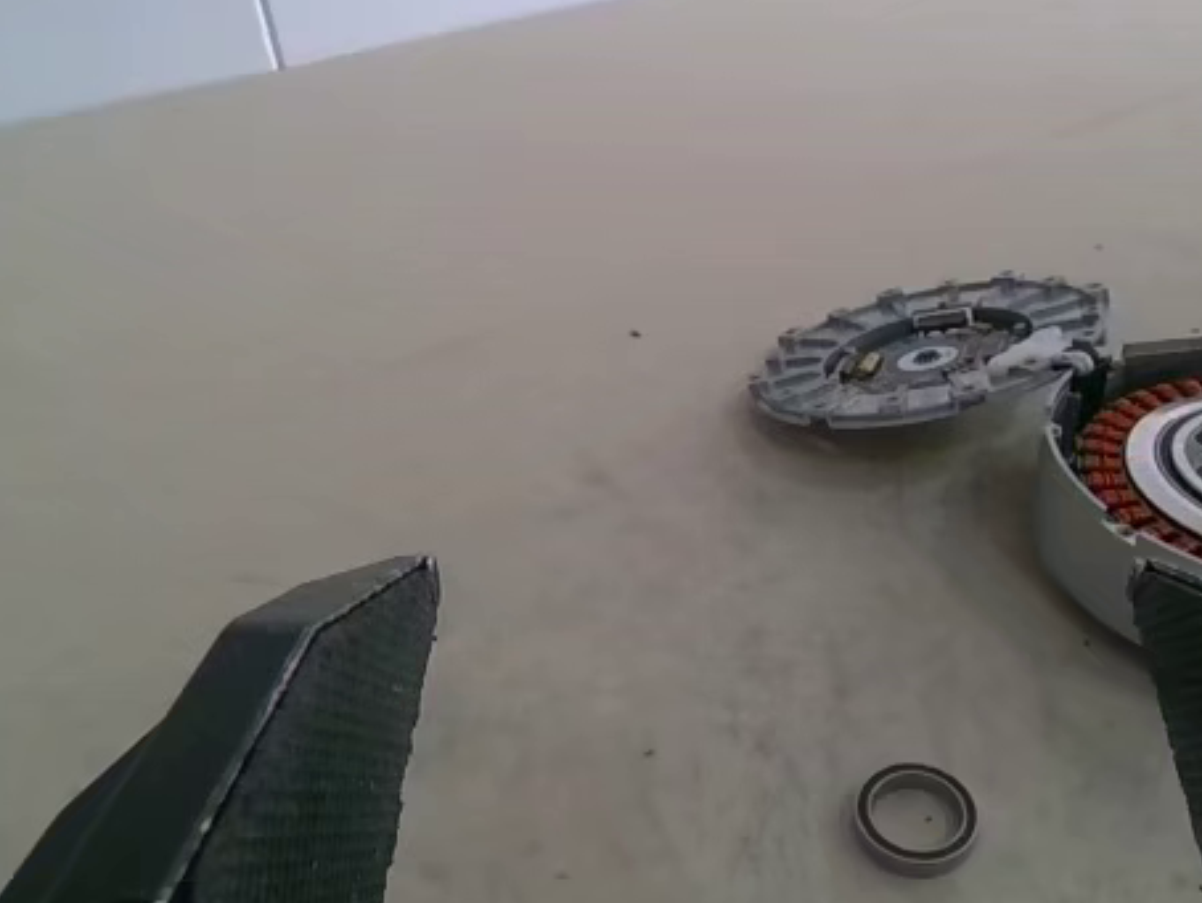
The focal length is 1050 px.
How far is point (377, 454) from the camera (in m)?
0.262
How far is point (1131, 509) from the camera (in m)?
0.190
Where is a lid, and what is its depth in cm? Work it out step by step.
Position in the image: (898, 358)
Edges: (754, 379), (1105, 326)
Size in pixels = √((1105 − 754)² + (379 − 326)²) = 355 px
Physical size ≈ 8.3 cm
Distance = focal length × physical size ÷ size in pixels = 1050 × 8.3 ÷ 355 = 24.5 cm
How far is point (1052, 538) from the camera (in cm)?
20.4
